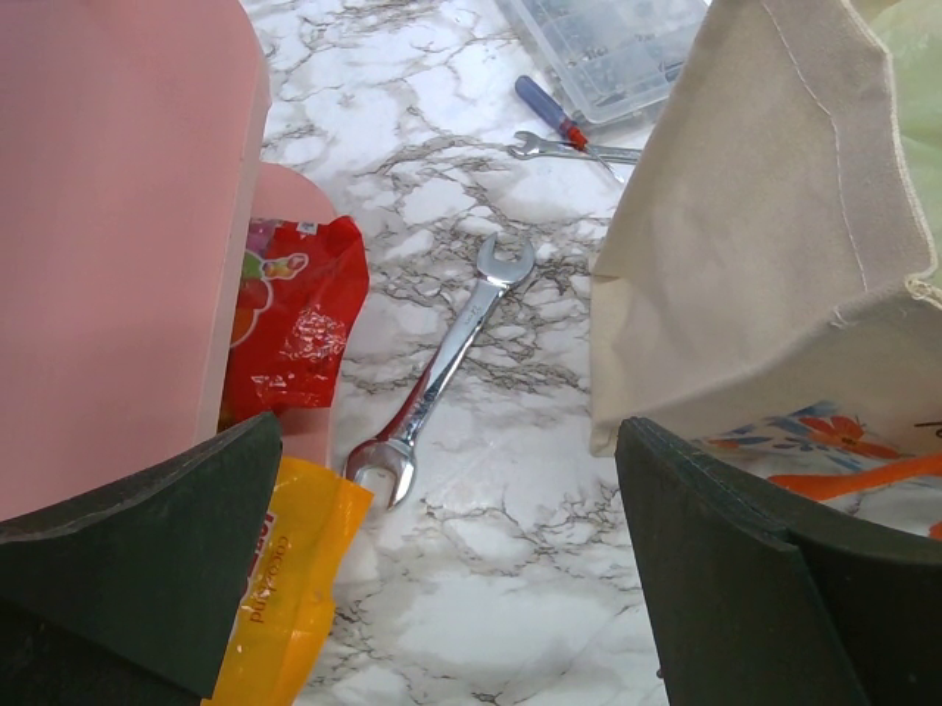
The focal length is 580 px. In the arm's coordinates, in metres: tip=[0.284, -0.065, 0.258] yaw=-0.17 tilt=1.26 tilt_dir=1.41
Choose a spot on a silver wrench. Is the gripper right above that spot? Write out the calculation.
Silver wrench: at (443, 369)
Where the gripper would land: (480, 529)
Gap right in the image ≈ -0.025 m
Gap up in the image ≈ 0.109 m
Image right, in the arm's axes = (cos(yaw), sin(yaw)) = (cos(-0.17), sin(-0.17)) = (0.986, -0.169)
Image up, in the arm's axes = (-sin(yaw), cos(yaw)) = (0.169, 0.986)
Move = gap right × image right + gap up × image up = -0.025 × (0.986, -0.169) + 0.109 × (0.169, 0.986) = (-0.006, 0.112) m
New position = tip + move = (0.284, -0.065) + (-0.006, 0.112) = (0.278, 0.047) m
Distance to move = √((-0.006)² + 0.112²) = 0.112 m
Lined up (within 0.02 m)? 0.112 ≥ 0.02, so no
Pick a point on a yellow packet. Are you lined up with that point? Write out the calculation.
Yellow packet: at (287, 575)
Where the gripper would land: (480, 529)
Gap right in the image ≈ -0.098 m
Gap up in the image ≈ -0.029 m
Image right, in the arm's axes = (cos(yaw), sin(yaw)) = (cos(-0.17), sin(-0.17)) = (0.986, -0.169)
Image up, in the arm's axes = (-sin(yaw), cos(yaw)) = (0.169, 0.986)
Move = gap right × image right + gap up × image up = -0.098 × (0.986, -0.169) + (-0.029) × (0.169, 0.986) = (-0.102, -0.012) m
New position = tip + move = (0.284, -0.065) + (-0.102, -0.012) = (0.182, -0.077) m
Distance to move = √((-0.102)² + (-0.012)²) = 0.103 m
Lined up (within 0.02 m)? 0.103 ≥ 0.02, so no
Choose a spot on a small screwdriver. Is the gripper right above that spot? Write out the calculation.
Small screwdriver: at (548, 111)
Where the gripper would land: (480, 529)
Gap right in the image ≈ 0.061 m
Gap up in the image ≈ 0.333 m
Image right, in the arm's axes = (cos(yaw), sin(yaw)) = (cos(-0.17), sin(-0.17)) = (0.986, -0.169)
Image up, in the arm's axes = (-sin(yaw), cos(yaw)) = (0.169, 0.986)
Move = gap right × image right + gap up × image up = 0.061 × (0.986, -0.169) + 0.333 × (0.169, 0.986) = (0.116, 0.318) m
New position = tip + move = (0.284, -0.065) + (0.116, 0.318) = (0.400, 0.253) m
Distance to move = √(0.116² + 0.318²) = 0.338 m
Lined up (within 0.02 m)? 0.338 ≥ 0.02, so no
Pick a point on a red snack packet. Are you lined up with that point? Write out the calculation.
Red snack packet: at (296, 331)
Where the gripper would land: (480, 529)
Gap right in the image ≈ -0.100 m
Gap up in the image ≈ 0.100 m
Image right, in the arm's axes = (cos(yaw), sin(yaw)) = (cos(-0.17), sin(-0.17)) = (0.986, -0.169)
Image up, in the arm's axes = (-sin(yaw), cos(yaw)) = (0.169, 0.986)
Move = gap right × image right + gap up × image up = -0.100 × (0.986, -0.169) + 0.100 × (0.169, 0.986) = (-0.082, 0.116) m
New position = tip + move = (0.284, -0.065) + (-0.082, 0.116) = (0.202, 0.051) m
Distance to move = √((-0.082)² + 0.116²) = 0.142 m
Lined up (within 0.02 m)? 0.142 ≥ 0.02, so no
